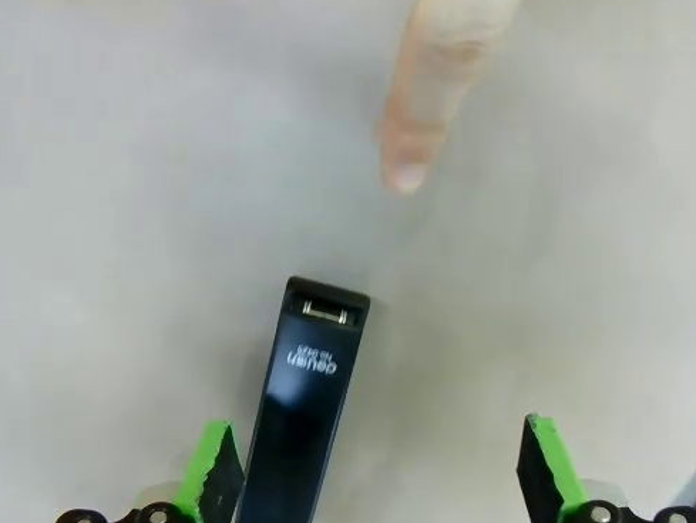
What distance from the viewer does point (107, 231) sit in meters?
0.193

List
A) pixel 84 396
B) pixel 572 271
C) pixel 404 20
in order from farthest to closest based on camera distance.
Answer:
pixel 84 396 → pixel 572 271 → pixel 404 20

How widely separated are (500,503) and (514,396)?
0.061m

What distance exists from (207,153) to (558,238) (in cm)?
13.8

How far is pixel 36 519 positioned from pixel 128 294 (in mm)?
173

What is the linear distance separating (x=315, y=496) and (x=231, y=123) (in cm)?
13.6

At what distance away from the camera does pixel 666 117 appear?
17.5 cm

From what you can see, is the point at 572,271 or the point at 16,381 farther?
the point at 16,381

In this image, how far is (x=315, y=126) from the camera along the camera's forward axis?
18.1 cm

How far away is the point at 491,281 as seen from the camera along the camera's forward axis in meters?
0.194

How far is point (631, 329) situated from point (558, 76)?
0.364ft

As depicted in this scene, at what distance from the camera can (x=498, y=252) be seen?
0.191m

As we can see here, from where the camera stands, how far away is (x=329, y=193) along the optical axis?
7.37 inches

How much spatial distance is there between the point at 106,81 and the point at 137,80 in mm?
14

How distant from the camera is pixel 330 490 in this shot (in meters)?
0.222

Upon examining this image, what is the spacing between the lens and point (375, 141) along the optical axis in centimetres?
18.2

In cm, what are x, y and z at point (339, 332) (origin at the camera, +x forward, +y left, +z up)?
(16.4, 0.3, -2.3)

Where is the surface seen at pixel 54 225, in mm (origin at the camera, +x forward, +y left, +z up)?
(193, 124, 15)

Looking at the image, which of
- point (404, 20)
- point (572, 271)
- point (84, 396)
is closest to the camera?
point (404, 20)

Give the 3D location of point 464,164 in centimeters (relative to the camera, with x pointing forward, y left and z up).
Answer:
(18.3, -4.2, 3.5)

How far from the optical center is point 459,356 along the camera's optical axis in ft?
0.664

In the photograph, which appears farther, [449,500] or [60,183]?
[449,500]

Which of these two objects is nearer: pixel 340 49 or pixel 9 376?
pixel 340 49
